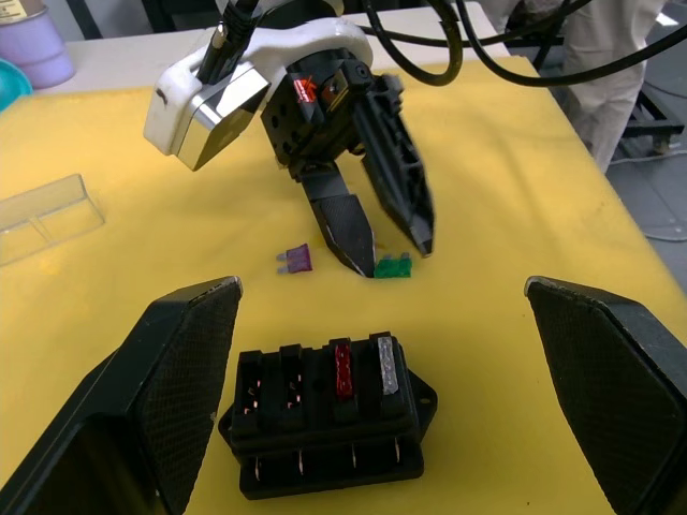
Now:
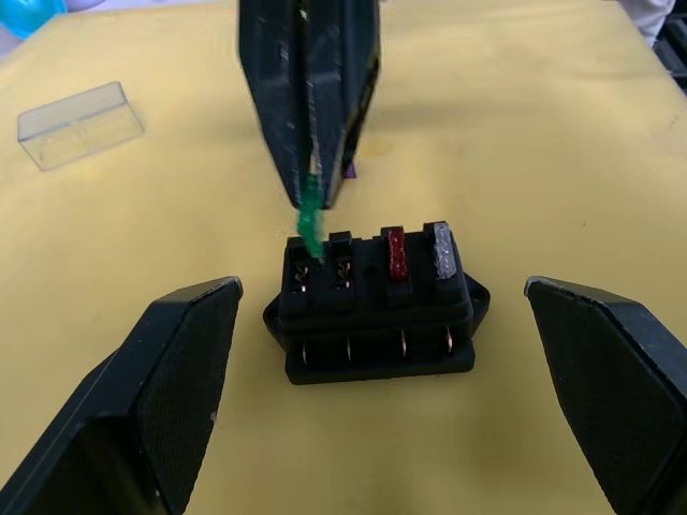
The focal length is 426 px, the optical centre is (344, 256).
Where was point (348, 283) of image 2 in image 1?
[298, 397]
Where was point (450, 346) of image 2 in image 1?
[398, 456]
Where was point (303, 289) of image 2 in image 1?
[255, 404]
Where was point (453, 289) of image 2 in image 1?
[397, 405]
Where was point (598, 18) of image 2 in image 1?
[530, 106]
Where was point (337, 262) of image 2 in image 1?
[287, 376]
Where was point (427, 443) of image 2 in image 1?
out of view
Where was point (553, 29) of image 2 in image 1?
[491, 116]
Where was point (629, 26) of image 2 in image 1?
[557, 114]
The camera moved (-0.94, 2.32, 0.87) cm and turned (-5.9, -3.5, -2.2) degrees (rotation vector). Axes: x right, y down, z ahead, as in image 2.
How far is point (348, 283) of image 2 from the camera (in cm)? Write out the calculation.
Same point in image 1: (298, 397)
Lens distortion: small
With the camera's turn undone = (298, 397) rotated by (5.9, 3.5, 2.2) degrees = (321, 348)
Parallax in y = 348 - 283 = 65 px
Pixels from centre = 348 - 256 = 92 px
Depth = (focal length × move down - pixels from centre × move ahead) / parallax = (426 × 2.32 - 92 × 0.87) / 65 = (988.32 - 80.04) / 65 = 908.28 / 65 = 14.0 cm
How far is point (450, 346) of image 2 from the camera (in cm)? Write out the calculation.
Same point in image 1: (398, 456)
Lens distortion: small
With the camera's turn undone = (398, 456) rotated by (5.9, 3.5, 2.2) degrees = (415, 409)
Parallax in y = 409 - 346 = 63 px
Pixels from centre = 409 - 256 = 153 px
Depth = (focal length × move down - pixels from centre × move ahead) / parallax = (426 × 2.32 - 153 × 0.87) / 63 = (988.32 - 133.11) / 63 = 855.21 / 63 = 13.6 cm
